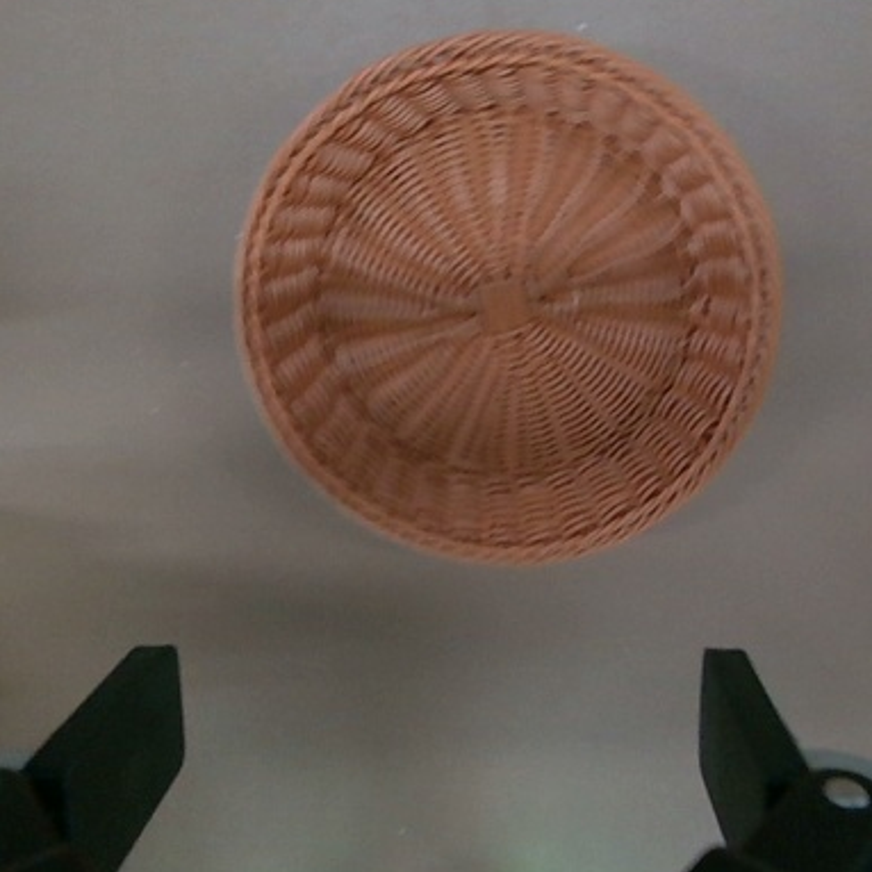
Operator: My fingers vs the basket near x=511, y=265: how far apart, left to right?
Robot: 0.5 inches right
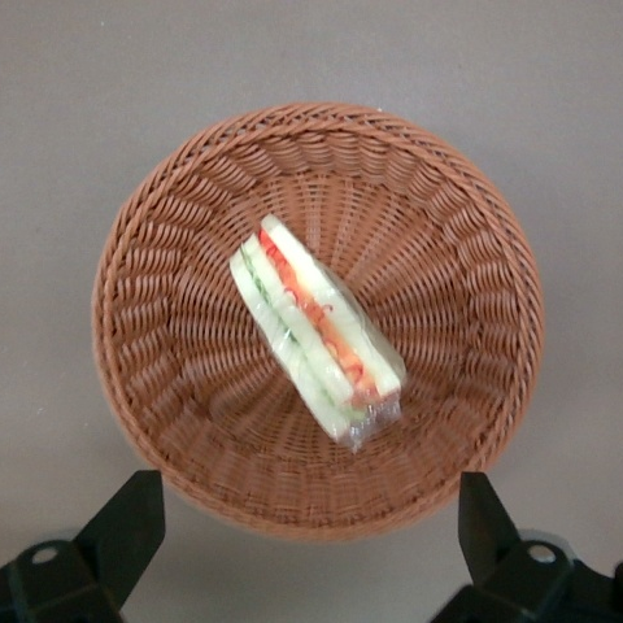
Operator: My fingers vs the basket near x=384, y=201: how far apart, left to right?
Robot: 1.4 inches right
